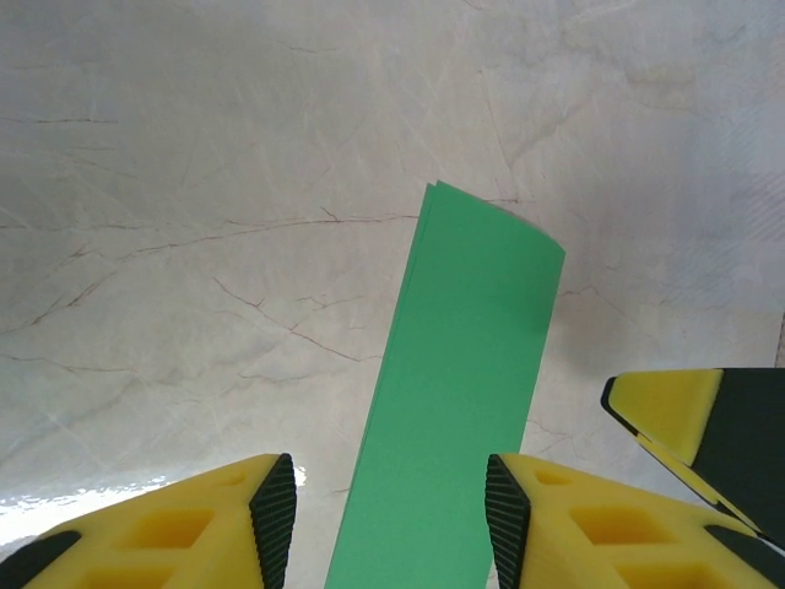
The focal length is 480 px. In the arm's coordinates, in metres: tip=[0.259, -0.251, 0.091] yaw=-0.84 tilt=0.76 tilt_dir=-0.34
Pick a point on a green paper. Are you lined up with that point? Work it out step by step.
Green paper: pixel (450, 404)
Where the gripper would land if lowered straight down: (236, 389)
Offset right in the picture ≈ 0.094 m
Offset up in the picture ≈ -0.027 m
Picture right, in the arm's axes = (cos(yaw), sin(yaw)) = (cos(-0.84), sin(-0.84)) = (0.667, -0.745)
Picture up, in the arm's axes = (-sin(yaw), cos(yaw)) = (0.745, 0.667)
Move = offset right × picture right + offset up × picture up = 0.094 × (0.667, -0.745) + (-0.027) × (0.745, 0.667) = (0.043, -0.088) m
Target = tip + move = (0.259, -0.251) + (0.043, -0.088) = (0.302, -0.339) m
Length of the move = √(0.043² + (-0.088)²) = 0.098 m
Lined up (within 0.02 m)? 0.098 ≥ 0.02, so no
